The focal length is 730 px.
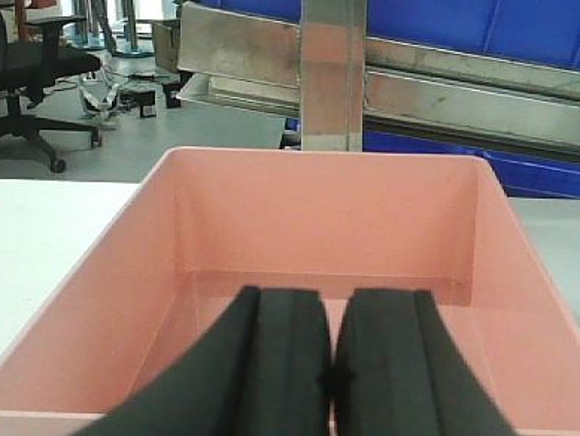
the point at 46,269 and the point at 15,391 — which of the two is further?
the point at 46,269

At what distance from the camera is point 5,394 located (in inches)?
12.00

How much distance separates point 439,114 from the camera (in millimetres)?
746

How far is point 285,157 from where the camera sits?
1.806ft

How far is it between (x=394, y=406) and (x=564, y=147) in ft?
2.37

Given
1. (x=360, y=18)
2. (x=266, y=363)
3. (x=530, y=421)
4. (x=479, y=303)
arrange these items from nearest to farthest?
(x=266, y=363), (x=530, y=421), (x=479, y=303), (x=360, y=18)

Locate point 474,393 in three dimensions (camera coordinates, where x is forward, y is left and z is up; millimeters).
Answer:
(86, -22, -20)

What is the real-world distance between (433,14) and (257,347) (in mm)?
696

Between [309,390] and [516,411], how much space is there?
36.1cm

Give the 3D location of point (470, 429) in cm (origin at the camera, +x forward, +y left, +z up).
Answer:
(7.9, -1.9, -2.2)

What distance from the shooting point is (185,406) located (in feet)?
0.26

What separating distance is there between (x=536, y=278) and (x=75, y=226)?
0.44 meters

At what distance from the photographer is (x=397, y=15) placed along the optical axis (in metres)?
0.74

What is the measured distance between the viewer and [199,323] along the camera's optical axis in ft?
1.68

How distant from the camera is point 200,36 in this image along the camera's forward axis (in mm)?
718

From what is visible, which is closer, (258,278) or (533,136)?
(258,278)

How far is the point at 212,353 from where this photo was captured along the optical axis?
3.66 inches

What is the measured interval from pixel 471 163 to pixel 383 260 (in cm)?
10.0

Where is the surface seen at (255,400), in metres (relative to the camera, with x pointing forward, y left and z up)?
(0.086, 0.004, -0.021)

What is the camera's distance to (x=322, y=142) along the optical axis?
2.230 ft

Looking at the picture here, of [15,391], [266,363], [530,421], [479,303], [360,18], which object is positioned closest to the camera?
[266,363]
